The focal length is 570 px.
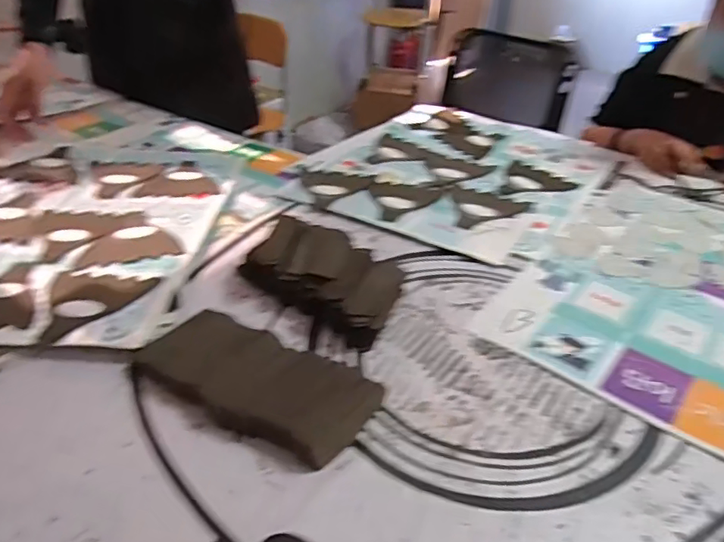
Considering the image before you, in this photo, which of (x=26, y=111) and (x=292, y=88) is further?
(x=292, y=88)

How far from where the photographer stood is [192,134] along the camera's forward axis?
1.107 metres

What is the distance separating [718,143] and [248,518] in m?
1.085

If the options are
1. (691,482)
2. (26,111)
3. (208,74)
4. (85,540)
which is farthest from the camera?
(208,74)

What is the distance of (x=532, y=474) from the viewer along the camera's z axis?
49.5 centimetres

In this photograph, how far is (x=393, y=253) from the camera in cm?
78.1

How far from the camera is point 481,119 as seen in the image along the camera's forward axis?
1.209m

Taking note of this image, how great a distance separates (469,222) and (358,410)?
0.400 metres

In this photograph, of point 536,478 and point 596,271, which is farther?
point 596,271

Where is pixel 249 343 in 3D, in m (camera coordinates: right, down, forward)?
(-0.115, 0.074, 0.586)

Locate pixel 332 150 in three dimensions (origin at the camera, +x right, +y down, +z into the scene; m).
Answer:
(-0.052, -0.217, 1.026)

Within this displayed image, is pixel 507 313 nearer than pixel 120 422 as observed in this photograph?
No

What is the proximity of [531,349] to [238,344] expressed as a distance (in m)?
0.312

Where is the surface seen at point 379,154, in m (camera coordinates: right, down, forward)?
(0.030, -0.208, 1.016)

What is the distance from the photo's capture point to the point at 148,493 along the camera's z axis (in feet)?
1.556

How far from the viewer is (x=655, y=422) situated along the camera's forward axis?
543 millimetres

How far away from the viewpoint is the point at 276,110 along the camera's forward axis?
77.91 inches

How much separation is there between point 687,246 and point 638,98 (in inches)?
19.81

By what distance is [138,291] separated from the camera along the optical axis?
678mm

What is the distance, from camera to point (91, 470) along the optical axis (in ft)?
1.608

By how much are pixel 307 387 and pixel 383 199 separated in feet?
1.391

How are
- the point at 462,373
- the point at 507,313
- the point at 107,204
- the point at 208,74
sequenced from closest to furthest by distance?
the point at 462,373 → the point at 507,313 → the point at 107,204 → the point at 208,74

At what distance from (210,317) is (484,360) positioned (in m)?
0.300
